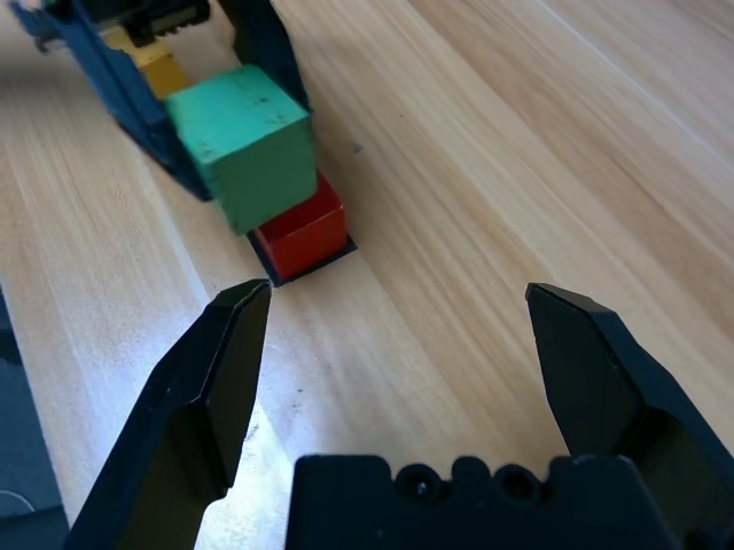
Work out how far the spot at pixel (639, 269) is from the red block located at (304, 236).
179 millimetres.
Tell me the distance from the viewpoint to the spot at pixel (567, 100).
294 millimetres.
Tell me the distance from the viewpoint to the spot at pixel (203, 415).
80 millimetres.
distance from camera to the spot at pixel (420, 111)?
289 millimetres.
